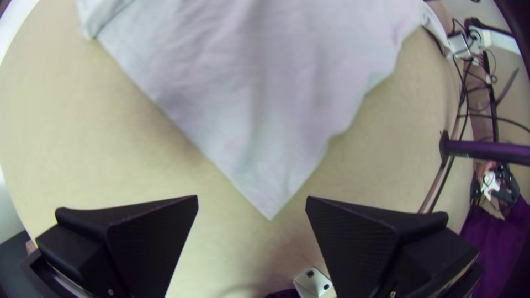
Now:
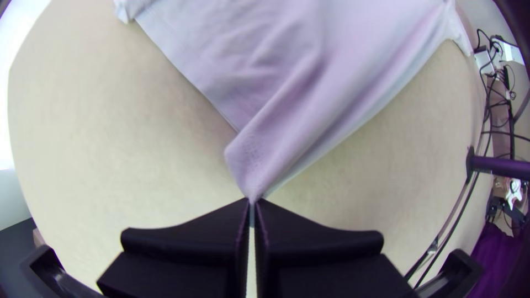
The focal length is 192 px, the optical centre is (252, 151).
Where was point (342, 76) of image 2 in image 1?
[284, 71]
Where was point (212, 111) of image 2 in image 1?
[163, 116]
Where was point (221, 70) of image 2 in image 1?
[168, 78]
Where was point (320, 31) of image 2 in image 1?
[263, 29]
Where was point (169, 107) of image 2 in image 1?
[128, 115]
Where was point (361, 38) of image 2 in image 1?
[309, 32]
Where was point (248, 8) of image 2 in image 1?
[194, 16]
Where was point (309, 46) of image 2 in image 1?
[251, 45]
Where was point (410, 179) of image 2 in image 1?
[369, 166]
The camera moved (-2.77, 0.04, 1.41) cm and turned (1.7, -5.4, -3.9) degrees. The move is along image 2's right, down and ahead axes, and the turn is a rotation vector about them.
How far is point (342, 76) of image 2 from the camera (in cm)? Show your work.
Match in image 1: (284, 71)
Lens distortion: too large to triangulate
Estimated depth ≈ 13.4 cm
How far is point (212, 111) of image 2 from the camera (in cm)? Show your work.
Match in image 1: (163, 116)
Lens distortion: too large to triangulate
Estimated depth ≈ 13.1 cm
